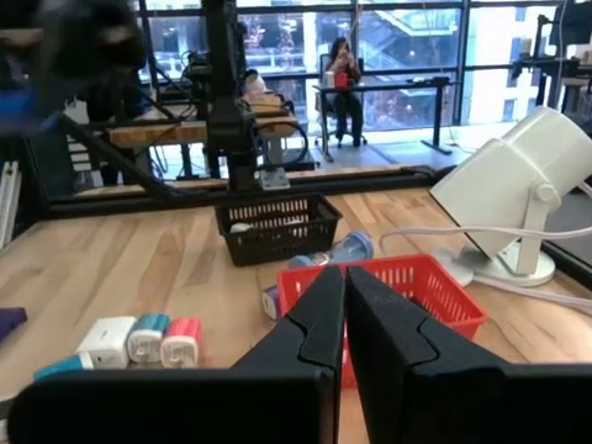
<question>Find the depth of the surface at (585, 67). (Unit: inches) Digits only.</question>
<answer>123.7</answer>
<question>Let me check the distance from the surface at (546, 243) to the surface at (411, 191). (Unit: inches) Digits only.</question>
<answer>11.9</answer>
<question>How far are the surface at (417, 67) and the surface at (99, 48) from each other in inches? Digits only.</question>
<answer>182.4</answer>
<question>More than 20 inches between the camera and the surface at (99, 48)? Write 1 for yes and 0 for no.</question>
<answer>0</answer>
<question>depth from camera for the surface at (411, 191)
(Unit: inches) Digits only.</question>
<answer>29.7</answer>
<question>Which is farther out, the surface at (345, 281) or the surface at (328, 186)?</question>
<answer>surface at (328, 186)</answer>
